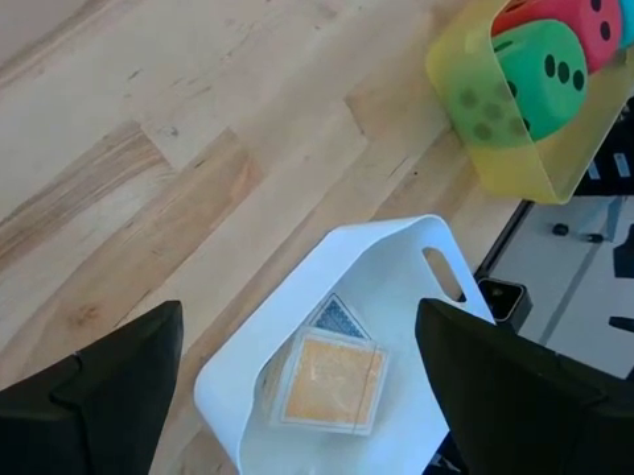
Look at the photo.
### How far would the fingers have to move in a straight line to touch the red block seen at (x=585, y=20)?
about 41.0 centimetres

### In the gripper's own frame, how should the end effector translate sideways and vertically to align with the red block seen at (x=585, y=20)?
right: 25.7 centimetres, up: 10.9 centimetres

